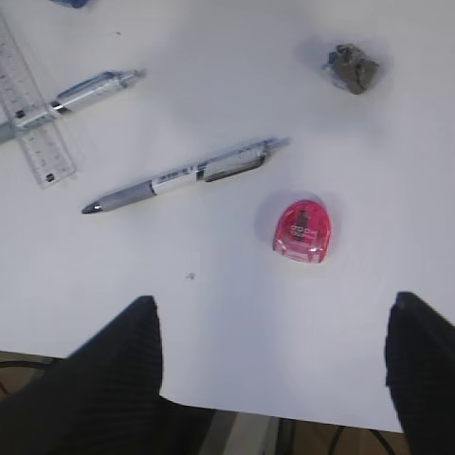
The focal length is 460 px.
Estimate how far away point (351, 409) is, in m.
0.33
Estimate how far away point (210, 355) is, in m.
0.34
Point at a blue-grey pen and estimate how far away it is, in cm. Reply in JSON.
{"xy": [250, 156], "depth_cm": 31.2}
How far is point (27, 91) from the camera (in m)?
0.33
